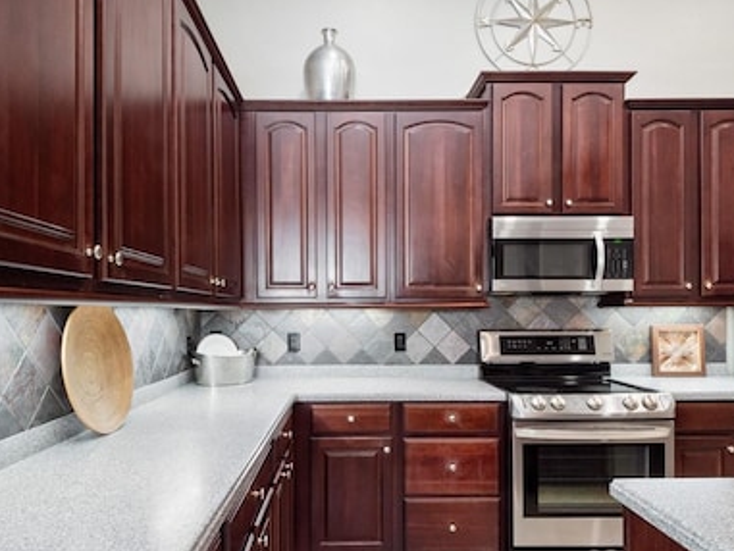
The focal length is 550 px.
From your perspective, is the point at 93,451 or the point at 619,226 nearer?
the point at 93,451

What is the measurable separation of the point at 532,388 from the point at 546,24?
2179mm

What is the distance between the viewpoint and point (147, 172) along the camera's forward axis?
153 centimetres

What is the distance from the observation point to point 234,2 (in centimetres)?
337

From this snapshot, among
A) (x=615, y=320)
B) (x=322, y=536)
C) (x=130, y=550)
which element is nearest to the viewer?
(x=130, y=550)

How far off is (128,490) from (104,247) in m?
0.54

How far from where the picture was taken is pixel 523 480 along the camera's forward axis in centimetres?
260

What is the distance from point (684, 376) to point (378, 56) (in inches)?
102

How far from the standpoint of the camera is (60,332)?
5.60 feet

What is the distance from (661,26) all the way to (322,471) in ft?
10.7

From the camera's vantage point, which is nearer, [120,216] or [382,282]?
[120,216]

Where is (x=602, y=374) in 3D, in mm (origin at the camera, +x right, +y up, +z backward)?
(1331, -569, -3120)

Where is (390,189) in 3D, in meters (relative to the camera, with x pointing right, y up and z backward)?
(0.12, 0.45, -3.01)

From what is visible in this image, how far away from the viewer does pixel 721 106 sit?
3.07 meters

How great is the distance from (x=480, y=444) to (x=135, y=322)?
170cm

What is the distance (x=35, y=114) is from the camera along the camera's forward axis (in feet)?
3.18

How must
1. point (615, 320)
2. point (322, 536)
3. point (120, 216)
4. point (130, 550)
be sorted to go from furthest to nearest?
point (615, 320), point (322, 536), point (120, 216), point (130, 550)

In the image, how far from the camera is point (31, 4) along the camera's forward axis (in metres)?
0.97

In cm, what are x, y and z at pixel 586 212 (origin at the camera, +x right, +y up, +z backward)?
(116, 32, -296)

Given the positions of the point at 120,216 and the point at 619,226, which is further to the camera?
the point at 619,226

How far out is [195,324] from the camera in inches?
126

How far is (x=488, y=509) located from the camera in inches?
105

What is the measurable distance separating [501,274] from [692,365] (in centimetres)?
131
